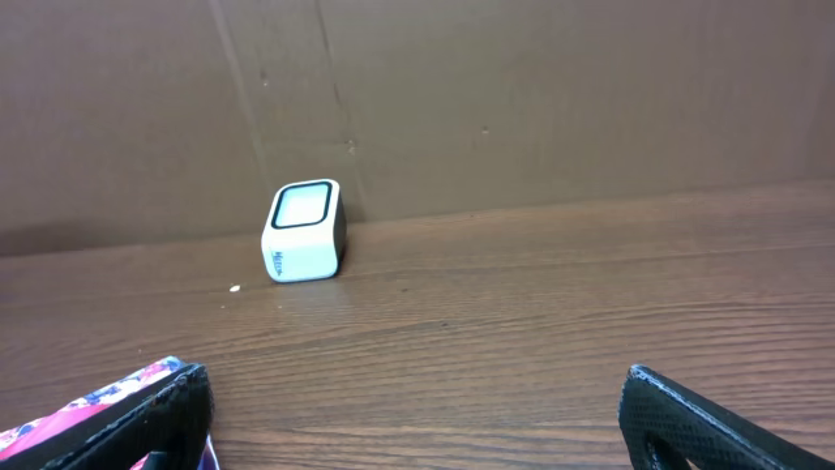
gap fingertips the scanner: 43 centimetres.
